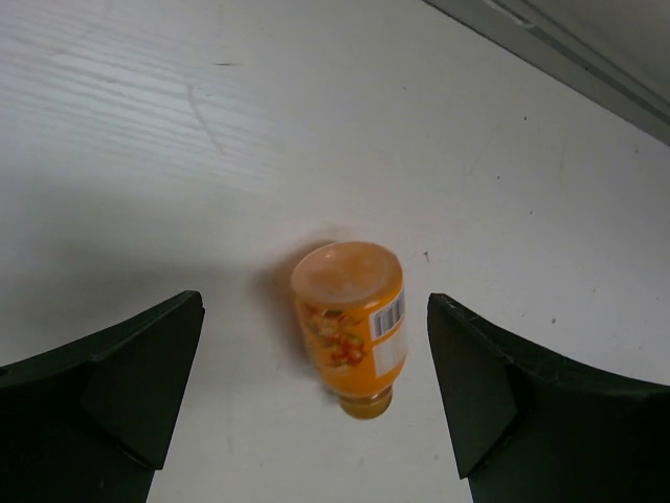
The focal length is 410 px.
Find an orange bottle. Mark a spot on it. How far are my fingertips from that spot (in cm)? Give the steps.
Where the fingertips would meet: pixel (312, 301), depth: about 14.9 cm
Orange bottle: pixel (348, 283), depth: about 21.9 cm
Ahead = object depth - fingertip depth = 21.9 - 14.9 = 7.0 cm
Right of the fingertips: about 1.6 cm
Down from the fingertips: about -0.2 cm
Total distance = sqrt(ahead^2 + right^2 + down^2) = sqrt(7.0^2 + 1.6^2 + (-0.2)^2) = 7.2 cm
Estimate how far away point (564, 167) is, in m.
0.383
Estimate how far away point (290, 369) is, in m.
0.282
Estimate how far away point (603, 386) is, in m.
0.065
